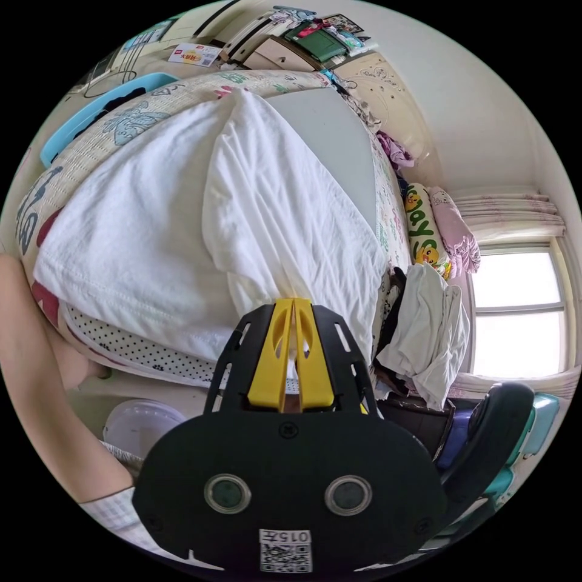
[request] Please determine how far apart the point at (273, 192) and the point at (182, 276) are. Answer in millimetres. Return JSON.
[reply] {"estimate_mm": 181}
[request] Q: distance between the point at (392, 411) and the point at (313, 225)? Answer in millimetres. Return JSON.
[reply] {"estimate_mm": 1500}
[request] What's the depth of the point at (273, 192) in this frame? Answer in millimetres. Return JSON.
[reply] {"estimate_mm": 235}
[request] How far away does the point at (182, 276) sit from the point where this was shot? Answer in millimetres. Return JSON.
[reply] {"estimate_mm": 159}
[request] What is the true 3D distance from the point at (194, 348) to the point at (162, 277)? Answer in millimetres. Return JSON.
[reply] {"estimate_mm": 86}
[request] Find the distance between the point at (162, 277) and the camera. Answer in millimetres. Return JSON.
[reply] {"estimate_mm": 143}
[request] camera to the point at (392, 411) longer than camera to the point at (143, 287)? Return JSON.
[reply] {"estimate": true}
